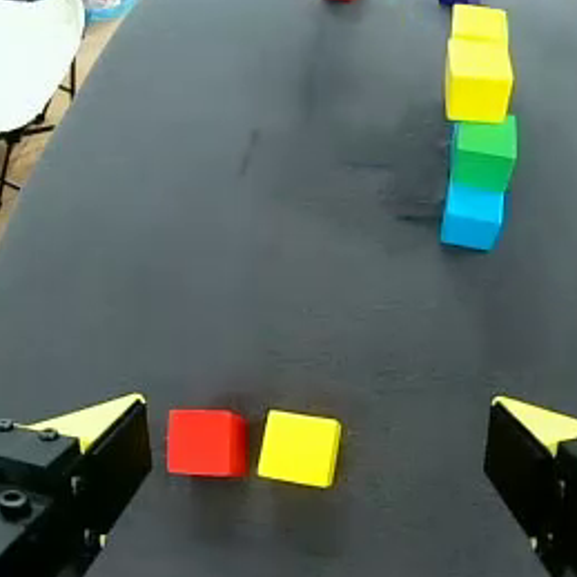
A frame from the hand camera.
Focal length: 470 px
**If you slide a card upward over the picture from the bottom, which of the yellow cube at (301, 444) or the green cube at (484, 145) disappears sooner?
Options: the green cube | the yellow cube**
the yellow cube

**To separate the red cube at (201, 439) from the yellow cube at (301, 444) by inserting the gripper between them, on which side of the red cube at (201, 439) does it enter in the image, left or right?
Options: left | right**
right

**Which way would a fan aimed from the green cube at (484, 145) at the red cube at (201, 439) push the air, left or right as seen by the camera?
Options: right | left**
left

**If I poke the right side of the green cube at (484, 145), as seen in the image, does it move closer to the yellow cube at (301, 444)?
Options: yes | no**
yes

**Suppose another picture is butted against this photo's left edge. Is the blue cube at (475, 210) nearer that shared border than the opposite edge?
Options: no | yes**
no

